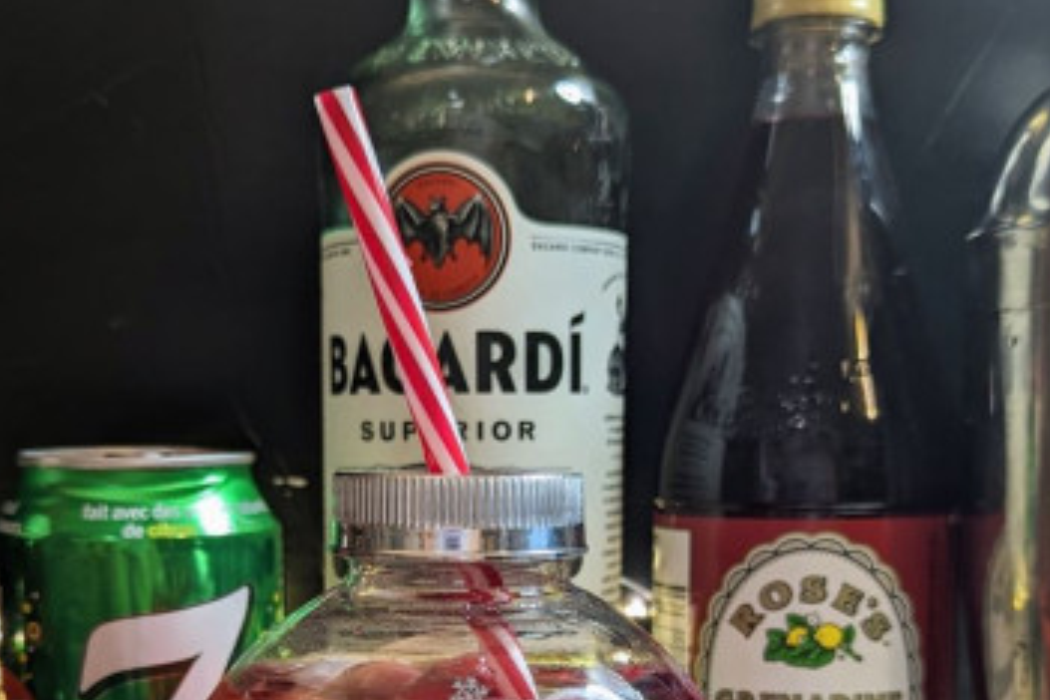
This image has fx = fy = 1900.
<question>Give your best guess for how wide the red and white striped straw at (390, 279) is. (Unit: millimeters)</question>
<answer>8 millimeters</answer>
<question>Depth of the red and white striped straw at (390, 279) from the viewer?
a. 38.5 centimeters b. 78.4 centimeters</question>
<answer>a.</answer>
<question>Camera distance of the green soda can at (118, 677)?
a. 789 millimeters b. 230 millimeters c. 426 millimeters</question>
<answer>c.</answer>
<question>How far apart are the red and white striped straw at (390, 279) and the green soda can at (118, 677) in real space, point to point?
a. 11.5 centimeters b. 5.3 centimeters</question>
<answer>a.</answer>
